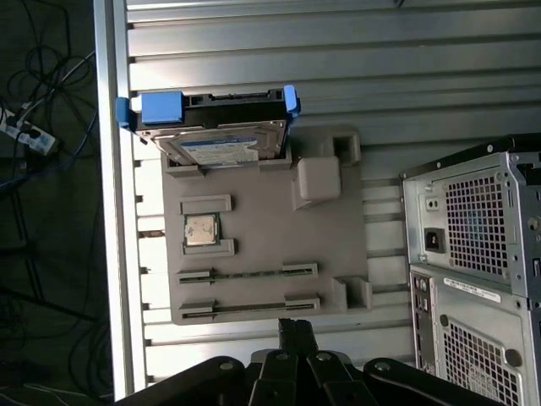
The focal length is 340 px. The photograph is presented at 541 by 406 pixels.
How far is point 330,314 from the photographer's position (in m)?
0.36

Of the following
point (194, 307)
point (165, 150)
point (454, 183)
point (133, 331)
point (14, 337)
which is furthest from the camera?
point (14, 337)

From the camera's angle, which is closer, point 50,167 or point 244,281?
point 244,281

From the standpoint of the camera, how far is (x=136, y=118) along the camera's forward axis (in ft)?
0.72

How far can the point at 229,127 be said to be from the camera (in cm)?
22.7

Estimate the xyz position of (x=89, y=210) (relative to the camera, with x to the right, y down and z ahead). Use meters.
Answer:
(-0.650, 0.010, 1.191)

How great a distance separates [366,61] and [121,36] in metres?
0.28

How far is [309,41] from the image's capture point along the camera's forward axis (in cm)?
38.2

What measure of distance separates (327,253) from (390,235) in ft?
0.24

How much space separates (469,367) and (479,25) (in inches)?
14.59

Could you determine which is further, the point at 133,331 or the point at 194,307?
the point at 133,331

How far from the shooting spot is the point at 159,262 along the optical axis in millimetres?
370

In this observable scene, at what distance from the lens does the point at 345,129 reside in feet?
1.23

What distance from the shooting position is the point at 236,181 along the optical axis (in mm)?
366

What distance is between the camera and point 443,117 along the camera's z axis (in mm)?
381

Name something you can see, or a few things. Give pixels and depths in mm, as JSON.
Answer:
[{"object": "grey fixture tray", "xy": [263, 238], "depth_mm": 365}, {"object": "power strip", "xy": [25, 136], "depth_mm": 1148}]

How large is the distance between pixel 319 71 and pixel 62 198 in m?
1.14

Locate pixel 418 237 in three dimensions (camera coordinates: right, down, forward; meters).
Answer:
(0.162, 0.033, 0.365)
